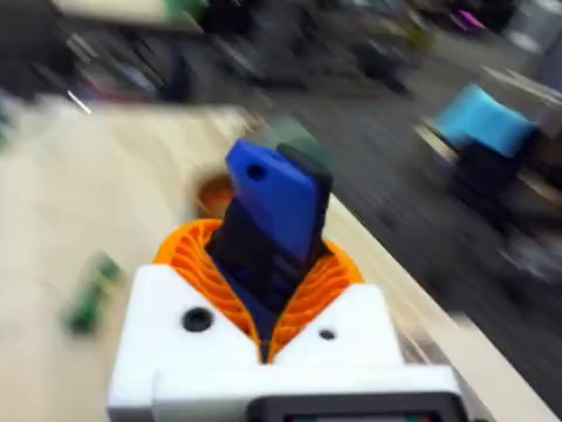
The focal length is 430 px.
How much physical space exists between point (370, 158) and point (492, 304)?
1473mm

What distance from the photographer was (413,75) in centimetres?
609.0

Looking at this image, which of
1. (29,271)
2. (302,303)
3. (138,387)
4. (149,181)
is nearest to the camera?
(138,387)

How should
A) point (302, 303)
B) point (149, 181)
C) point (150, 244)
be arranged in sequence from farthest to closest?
point (149, 181), point (150, 244), point (302, 303)

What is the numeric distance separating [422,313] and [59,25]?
5.414 feet

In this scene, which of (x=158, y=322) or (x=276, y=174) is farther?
(x=276, y=174)

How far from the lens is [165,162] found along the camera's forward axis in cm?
75.5

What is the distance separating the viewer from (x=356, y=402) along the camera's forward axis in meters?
0.103

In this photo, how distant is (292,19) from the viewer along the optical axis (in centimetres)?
391.8

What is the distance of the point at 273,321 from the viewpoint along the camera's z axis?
0.572 feet

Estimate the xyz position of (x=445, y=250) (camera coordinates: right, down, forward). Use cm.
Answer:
(93.1, 22.3, 249.2)

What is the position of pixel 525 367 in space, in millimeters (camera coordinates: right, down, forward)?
(1025, 659, 1870)

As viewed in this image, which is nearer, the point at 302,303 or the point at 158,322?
the point at 158,322

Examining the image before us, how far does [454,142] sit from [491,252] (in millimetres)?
901

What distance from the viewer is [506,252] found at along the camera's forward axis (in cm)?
252.3

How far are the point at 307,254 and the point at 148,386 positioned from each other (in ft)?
0.268

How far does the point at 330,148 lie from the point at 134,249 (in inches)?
112.50

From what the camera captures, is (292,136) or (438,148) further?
(438,148)

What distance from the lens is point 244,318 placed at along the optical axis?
0.154m

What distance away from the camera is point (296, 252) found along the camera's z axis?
6.78 inches

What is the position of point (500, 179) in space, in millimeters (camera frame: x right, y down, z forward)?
(953, -136, 1917)

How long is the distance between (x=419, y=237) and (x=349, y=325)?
2515mm

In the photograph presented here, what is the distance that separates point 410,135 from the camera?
4003 millimetres
